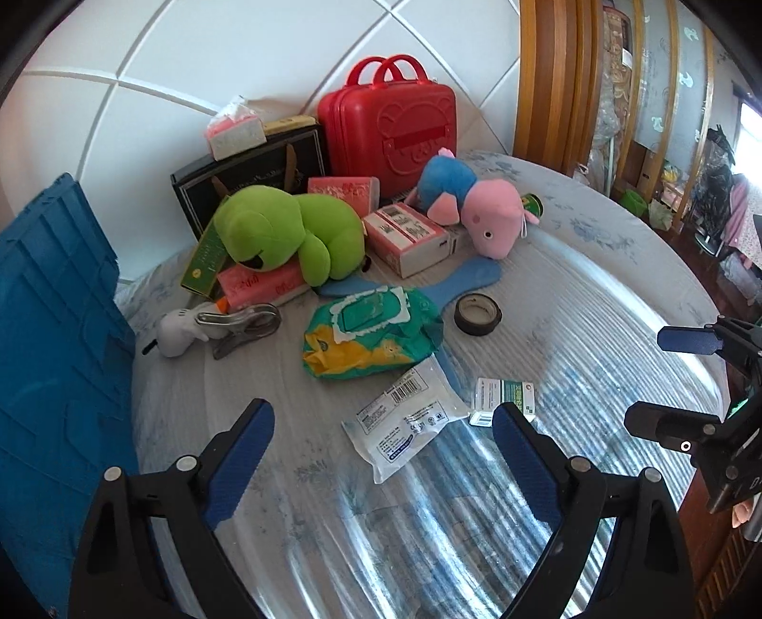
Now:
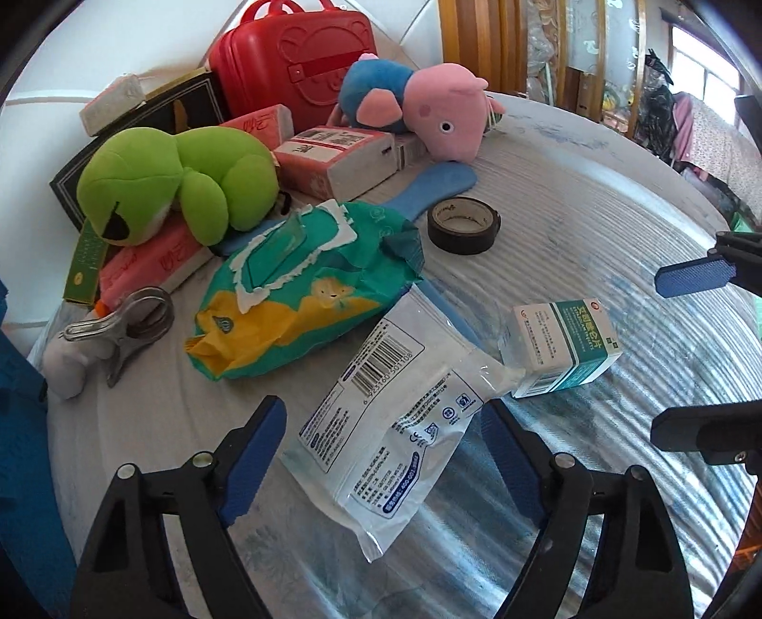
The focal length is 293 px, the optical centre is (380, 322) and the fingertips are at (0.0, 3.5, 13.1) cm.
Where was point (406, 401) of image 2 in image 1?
[413, 409]
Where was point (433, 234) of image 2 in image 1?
[456, 316]
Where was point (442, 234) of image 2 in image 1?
[461, 319]
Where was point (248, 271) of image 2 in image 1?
[342, 318]
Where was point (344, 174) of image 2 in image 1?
[411, 258]
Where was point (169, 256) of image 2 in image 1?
[283, 286]
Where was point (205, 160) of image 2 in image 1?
[319, 227]
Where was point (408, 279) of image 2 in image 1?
[431, 350]
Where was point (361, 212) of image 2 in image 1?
[415, 300]
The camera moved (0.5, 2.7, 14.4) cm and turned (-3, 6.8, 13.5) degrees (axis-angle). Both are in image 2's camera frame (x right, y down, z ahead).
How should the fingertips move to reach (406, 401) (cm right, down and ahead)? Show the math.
Same point in image 1: (413, 409)
Lens distortion: too large to triangulate
Depth ≈ 11.6 cm
Right of the camera = (x - centre x) * depth / focal length = (406 - 380) * 11.6 / 293 = 1.0 cm
Down from the camera = (y - centre y) * depth / focal length = (401 - 322) * 11.6 / 293 = 3.1 cm
From the fingertips = (right, down, depth) - fingertips = (1.0, 3.1, 11.6) - (0.0, 3.5, 13.1) = (1.0, -0.4, -1.5) cm
Between the fingers? yes
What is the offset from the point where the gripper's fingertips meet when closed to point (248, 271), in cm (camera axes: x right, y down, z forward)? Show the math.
Same point in image 1: (342, 318)
Lens distortion: too large to triangulate
Depth ≈ 17.7 cm
Right of the camera ≈ -8.7 cm
Down from the camera ≈ -3.3 cm
From the fingertips = (right, down, depth) - fingertips = (-8.7, -3.3, 17.7) - (0.0, 3.5, 13.1) = (-8.7, -6.8, 4.6) cm
Between the fingers? no
